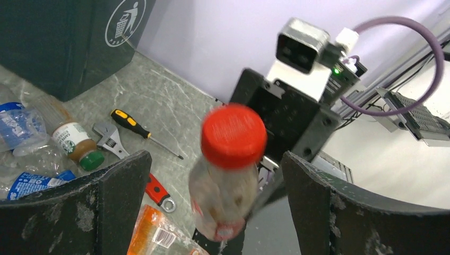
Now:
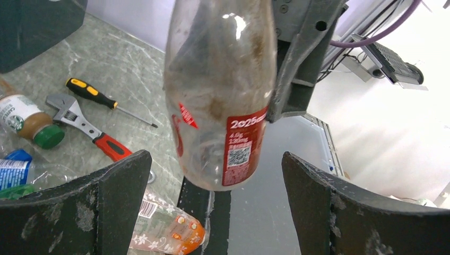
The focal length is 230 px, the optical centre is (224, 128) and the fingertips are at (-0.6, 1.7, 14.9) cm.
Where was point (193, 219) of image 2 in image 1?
[206, 253]
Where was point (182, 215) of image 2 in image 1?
[197, 249]
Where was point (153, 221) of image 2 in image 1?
[170, 251]
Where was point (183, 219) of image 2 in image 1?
[197, 253]
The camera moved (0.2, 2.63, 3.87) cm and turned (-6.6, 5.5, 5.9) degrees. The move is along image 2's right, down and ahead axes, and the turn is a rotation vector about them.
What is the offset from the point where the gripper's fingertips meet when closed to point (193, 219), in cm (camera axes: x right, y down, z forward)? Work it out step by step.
In image 1: (206, 253)
Lens distortion: small
Corrected for the turn = (206, 253) rotated by (6.6, -5.5, -5.9) degrees = (196, 224)
Shift in y = 224 - 219 = 5 px, too small to triangulate
Depth ≈ 37.6 cm
Right of the camera = (x - centre x) × depth / focal length = (193 - 224) × 37.6 / 230 = -5.1 cm
Down from the camera = (y - centre y) × depth / focal length = (219 - 128) × 37.6 / 230 = 14.9 cm
Offset = (right, down, depth) - fingertips = (-5.1, 14.9, 37.6) - (-0.6, 1.7, 14.9) = (-4.5, 13.2, 22.7) cm
Between the fingers? no
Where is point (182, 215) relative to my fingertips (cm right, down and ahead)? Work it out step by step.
In image 1: (197, 249)
Lens distortion: small
Corrected for the turn = (197, 249) rotated by (6.6, -5.5, -5.9) degrees = (187, 221)
Shift in y = 221 - 215 = 6 px, too small to triangulate
Depth ≈ 36.2 cm
Right of the camera = (x - centre x) × depth / focal length = (182 - 224) × 36.2 / 230 = -6.6 cm
Down from the camera = (y - centre y) × depth / focal length = (215 - 128) × 36.2 / 230 = 13.7 cm
Offset = (right, down, depth) - fingertips = (-6.6, 13.7, 36.2) - (-0.6, 1.7, 14.9) = (-6.0, 12.0, 21.3) cm
Between the fingers? no
